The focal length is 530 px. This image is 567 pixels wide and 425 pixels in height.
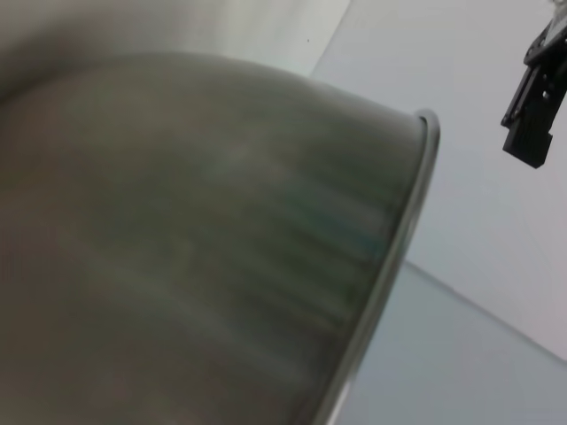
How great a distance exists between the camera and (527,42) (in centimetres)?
67.7

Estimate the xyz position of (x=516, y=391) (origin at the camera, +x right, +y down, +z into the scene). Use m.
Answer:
(0.308, 0.241, 0.733)

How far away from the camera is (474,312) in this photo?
83.5 centimetres

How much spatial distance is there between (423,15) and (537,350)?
529 mm

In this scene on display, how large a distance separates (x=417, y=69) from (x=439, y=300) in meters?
0.345

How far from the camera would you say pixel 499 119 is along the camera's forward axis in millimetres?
725

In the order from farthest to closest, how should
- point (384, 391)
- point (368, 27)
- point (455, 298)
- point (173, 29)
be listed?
point (455, 298) → point (368, 27) → point (384, 391) → point (173, 29)

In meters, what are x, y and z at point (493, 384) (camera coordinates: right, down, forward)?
(0.272, 0.228, 0.723)

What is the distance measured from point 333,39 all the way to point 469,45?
17.9 cm

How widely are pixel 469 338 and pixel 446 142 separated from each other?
0.284m

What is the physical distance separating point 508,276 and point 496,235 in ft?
0.233

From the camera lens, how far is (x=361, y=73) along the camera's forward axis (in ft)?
2.474

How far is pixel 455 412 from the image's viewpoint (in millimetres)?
649

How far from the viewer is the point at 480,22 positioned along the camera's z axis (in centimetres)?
68.3

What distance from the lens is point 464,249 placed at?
0.821 meters

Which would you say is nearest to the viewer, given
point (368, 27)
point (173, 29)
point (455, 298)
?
point (173, 29)

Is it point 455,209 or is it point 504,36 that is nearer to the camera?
point 504,36

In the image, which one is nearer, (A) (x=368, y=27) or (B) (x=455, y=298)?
(A) (x=368, y=27)

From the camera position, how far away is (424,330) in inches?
29.29

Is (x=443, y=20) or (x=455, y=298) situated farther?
(x=455, y=298)

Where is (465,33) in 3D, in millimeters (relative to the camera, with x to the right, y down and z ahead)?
(226, -232, 694)

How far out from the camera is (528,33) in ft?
2.207

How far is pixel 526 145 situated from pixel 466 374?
0.541 metres
